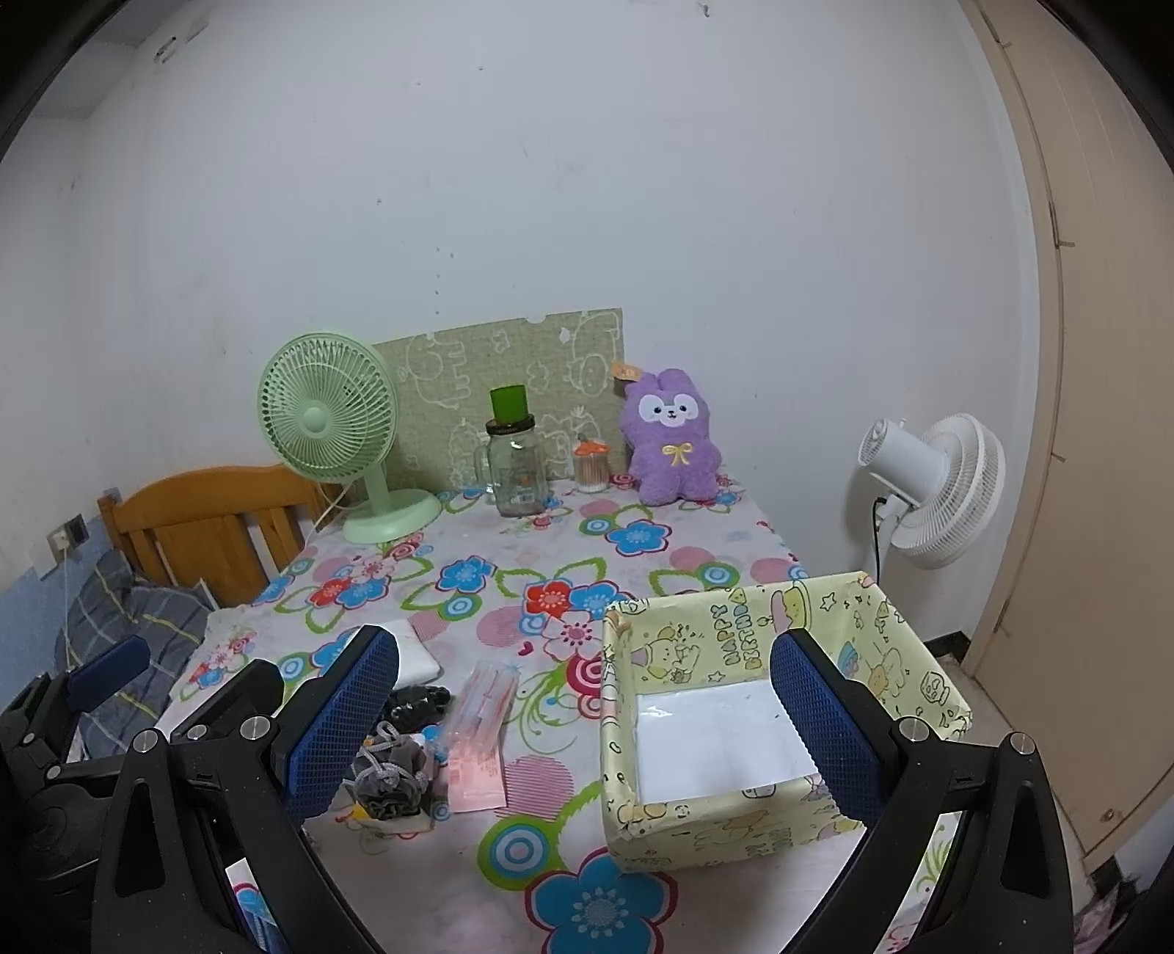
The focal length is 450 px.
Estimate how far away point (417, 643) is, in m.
0.397
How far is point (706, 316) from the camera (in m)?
0.695
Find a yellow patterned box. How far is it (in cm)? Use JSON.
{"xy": [690, 641], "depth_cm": 30.0}
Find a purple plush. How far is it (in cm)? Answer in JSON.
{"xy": [666, 415], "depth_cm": 66.1}
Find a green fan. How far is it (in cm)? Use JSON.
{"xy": [328, 392], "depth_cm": 50.8}
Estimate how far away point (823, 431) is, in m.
0.771
